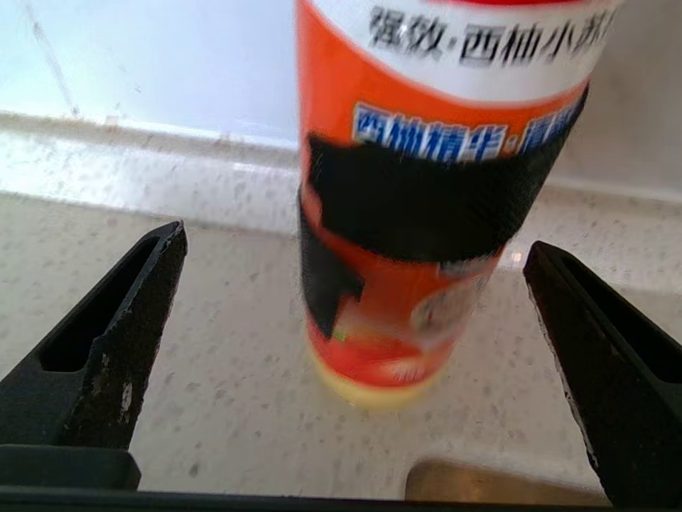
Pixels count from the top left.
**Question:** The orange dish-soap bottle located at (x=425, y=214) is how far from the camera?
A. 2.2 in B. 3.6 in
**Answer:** B

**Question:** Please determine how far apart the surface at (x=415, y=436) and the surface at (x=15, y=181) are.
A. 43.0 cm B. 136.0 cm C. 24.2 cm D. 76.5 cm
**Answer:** C

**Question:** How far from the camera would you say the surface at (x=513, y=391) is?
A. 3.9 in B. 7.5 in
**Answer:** B

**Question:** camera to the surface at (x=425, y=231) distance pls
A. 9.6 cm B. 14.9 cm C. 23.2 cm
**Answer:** A

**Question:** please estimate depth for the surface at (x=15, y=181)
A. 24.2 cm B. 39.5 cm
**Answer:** A

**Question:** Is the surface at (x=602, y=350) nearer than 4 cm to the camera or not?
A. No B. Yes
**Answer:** A

